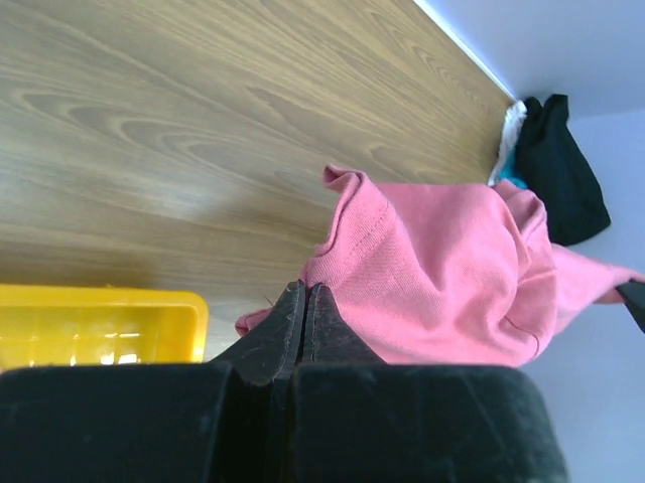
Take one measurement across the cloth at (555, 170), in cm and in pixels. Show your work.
True span ≈ 29.6 cm
Edges: (528, 99), (581, 240)
Span in the image = √((581 − 528)² + (240 − 99)²) = 151 px
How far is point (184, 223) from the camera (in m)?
0.354
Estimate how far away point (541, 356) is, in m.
0.853
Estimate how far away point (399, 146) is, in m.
0.555
